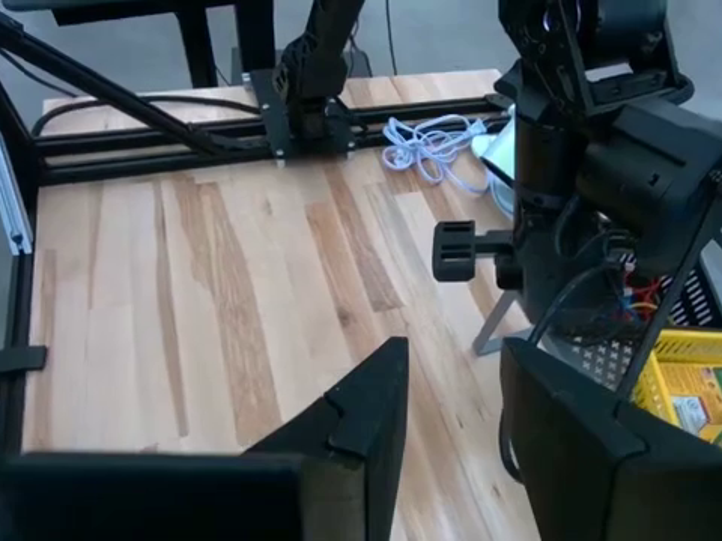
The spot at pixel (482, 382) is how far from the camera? 55.2 centimeters
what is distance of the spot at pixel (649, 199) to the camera 22.3 centimeters
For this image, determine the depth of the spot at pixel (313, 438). 6.2 centimeters
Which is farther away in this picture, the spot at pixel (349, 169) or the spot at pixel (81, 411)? the spot at pixel (349, 169)
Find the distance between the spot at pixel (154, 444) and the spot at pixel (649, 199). 47.9 centimeters
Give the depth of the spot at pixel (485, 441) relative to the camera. 51.3 centimeters
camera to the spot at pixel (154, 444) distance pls 49.3 centimeters
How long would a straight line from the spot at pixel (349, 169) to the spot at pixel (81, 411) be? 45.5 centimeters
